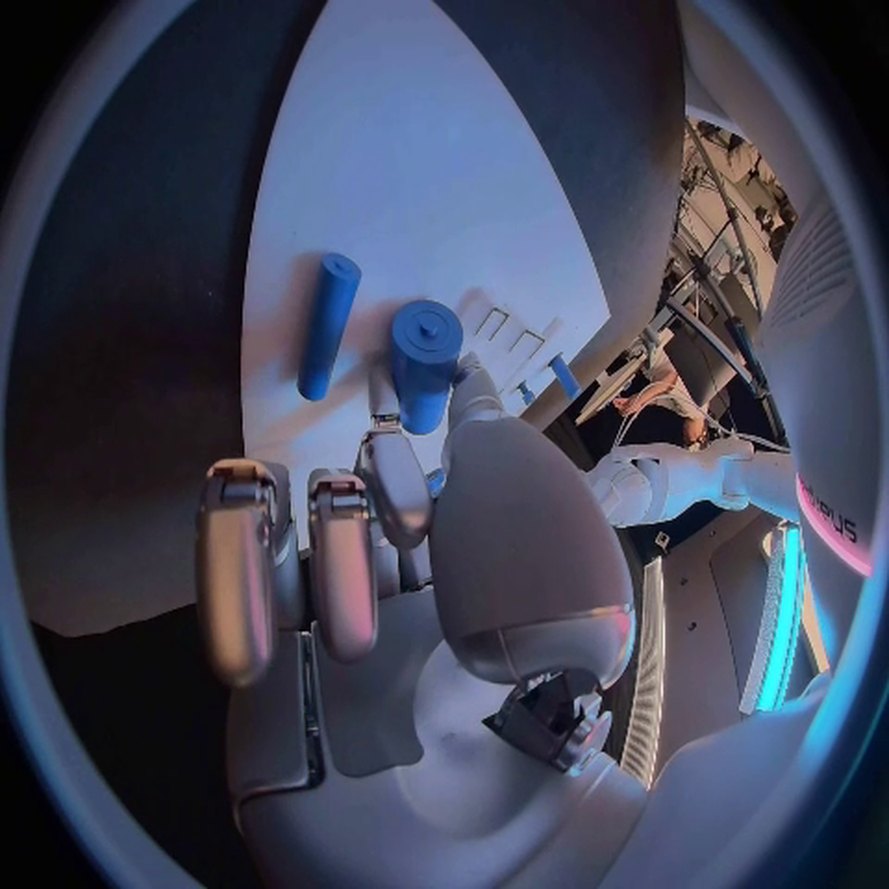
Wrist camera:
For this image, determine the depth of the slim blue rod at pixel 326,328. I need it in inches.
3
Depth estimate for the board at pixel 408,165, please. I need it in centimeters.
6
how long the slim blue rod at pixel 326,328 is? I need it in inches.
2
